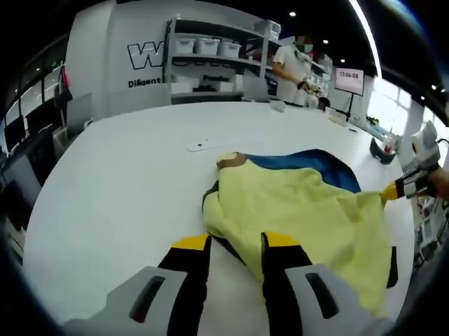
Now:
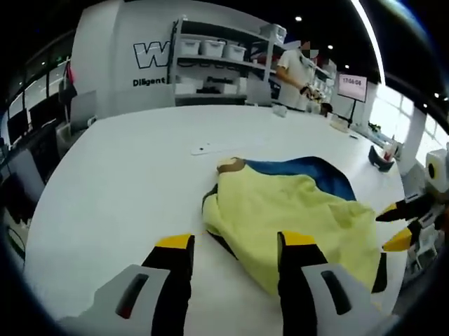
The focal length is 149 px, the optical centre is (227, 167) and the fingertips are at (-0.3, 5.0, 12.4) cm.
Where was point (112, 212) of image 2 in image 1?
[107, 215]
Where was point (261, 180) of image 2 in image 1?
[264, 175]
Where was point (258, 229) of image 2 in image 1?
[263, 227]
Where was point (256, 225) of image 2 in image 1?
[260, 222]
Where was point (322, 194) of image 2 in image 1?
[328, 188]
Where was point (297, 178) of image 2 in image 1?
[303, 172]
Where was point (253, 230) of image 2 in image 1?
[259, 229]
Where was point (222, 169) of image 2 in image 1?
[222, 164]
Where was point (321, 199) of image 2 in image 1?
[327, 193]
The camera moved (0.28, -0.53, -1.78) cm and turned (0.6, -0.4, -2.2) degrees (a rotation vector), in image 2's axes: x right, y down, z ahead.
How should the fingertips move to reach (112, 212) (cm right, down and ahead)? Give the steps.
Same point in image 1: (107, 215)
Lens distortion: too large to triangulate
Depth: about 17.7 cm
Right of the camera: about -18.3 cm
Down from the camera: about 7.1 cm
From the fingertips = (right, down, depth) - fingertips = (-18.3, 7.1, 17.7) - (-0.3, 5.0, 12.4) = (-18.0, 2.1, 5.3) cm
Would closing now pinch that exact spot? no
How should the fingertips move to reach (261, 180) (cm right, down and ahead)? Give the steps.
Same point in image 1: (264, 175)
Lens distortion: small
Without the rotation = (264, 175) rotated by (-0.6, 0.4, 2.2) degrees = (265, 178)
Parallax in x = 265 - 261 = 4 px, too small to triangulate
Depth: about 27.9 cm
Right of the camera = (x - centre x) * depth / focal length = (261 - 227) * 27.9 / 149 = 6.4 cm
Down from the camera = (y - centre y) * depth / focal length = (180 - 167) * 27.9 / 149 = 2.4 cm
From the fingertips = (right, down, depth) - fingertips = (6.4, 2.4, 27.9) - (-0.3, 5.0, 12.4) = (6.7, -2.6, 15.5) cm
Would closing now pinch that exact spot? no
